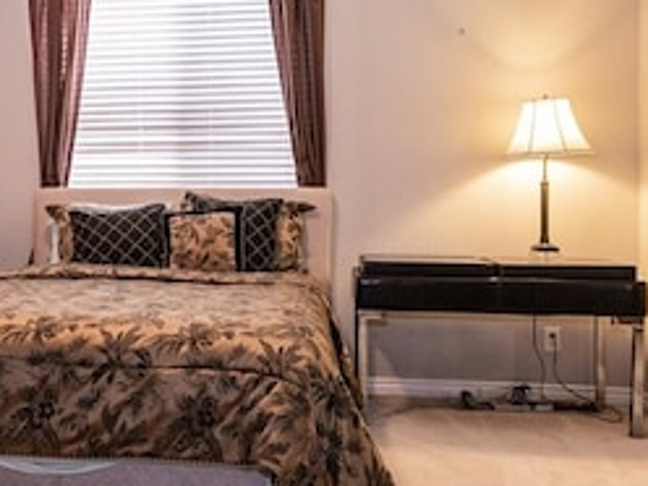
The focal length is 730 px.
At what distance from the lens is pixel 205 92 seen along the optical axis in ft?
13.3

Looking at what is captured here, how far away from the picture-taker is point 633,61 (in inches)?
162

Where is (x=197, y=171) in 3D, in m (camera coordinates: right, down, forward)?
(-0.74, -0.41, 4.09)

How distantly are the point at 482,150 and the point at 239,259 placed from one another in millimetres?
1465

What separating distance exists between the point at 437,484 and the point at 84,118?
8.91 ft

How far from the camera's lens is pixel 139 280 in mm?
3111

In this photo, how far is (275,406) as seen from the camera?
1904mm

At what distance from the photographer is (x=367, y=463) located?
199 centimetres

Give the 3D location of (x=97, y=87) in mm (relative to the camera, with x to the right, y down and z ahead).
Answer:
(-1323, -905, 4066)

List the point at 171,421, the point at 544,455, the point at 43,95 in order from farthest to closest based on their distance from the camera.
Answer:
1. the point at 43,95
2. the point at 544,455
3. the point at 171,421

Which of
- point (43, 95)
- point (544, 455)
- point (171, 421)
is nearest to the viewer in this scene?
point (171, 421)

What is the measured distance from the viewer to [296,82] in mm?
3990

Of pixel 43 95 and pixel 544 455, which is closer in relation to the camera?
pixel 544 455

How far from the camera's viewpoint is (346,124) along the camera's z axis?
4.07 m

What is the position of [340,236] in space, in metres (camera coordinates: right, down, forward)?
(0.06, -0.04, 4.09)

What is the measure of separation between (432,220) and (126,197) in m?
1.69

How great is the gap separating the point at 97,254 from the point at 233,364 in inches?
71.4

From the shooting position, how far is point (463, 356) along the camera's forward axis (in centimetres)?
411

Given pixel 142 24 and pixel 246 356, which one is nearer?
pixel 246 356

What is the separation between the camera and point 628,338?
13.6ft

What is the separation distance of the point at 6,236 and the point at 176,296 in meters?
1.96

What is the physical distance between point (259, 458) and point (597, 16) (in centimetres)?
321

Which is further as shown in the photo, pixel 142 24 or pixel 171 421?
pixel 142 24
